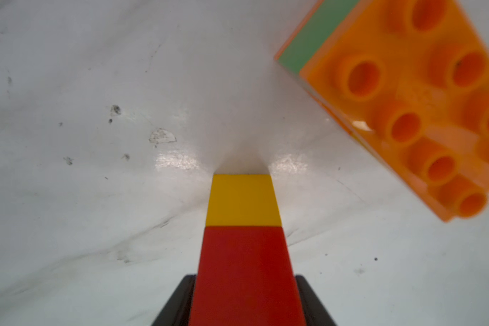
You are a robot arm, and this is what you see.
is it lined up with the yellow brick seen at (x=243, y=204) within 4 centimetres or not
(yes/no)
yes
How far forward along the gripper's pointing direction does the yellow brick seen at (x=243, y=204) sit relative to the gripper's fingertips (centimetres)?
2.5 centimetres along the approach axis.
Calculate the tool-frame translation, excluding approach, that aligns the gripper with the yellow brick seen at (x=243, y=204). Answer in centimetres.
It's 0.1 centimetres left and 2.3 centimetres up.
